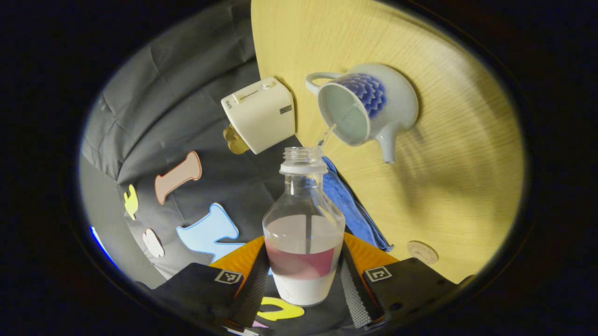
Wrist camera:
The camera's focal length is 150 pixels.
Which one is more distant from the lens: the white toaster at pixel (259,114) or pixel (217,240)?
Pixel (217,240).
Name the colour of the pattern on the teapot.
The pattern on the teapot is blue.
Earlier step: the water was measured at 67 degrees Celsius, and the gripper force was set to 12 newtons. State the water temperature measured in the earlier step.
The water was measured at 67 degrees Celsius.
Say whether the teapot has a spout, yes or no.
Yes, the teapot has a spout.
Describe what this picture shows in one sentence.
A gripper holds a clear bottle near a tilted teapot, with a small white appliance, a blue cloth and colourful flat shapes on a wooden and black surface.
